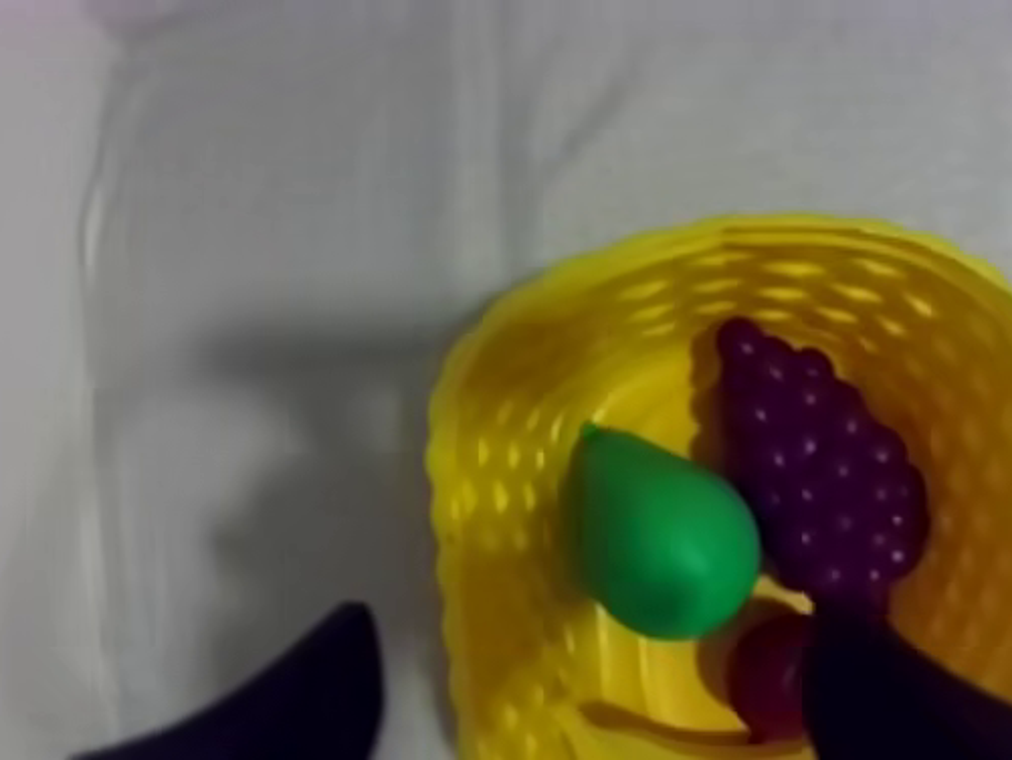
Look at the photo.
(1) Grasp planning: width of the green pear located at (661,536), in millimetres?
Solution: 82 millimetres
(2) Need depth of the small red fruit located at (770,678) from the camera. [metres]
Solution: 0.291 metres
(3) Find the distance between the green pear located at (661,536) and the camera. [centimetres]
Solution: 27.2 centimetres
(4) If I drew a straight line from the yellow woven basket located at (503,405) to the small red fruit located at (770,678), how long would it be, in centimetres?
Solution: 15.3 centimetres
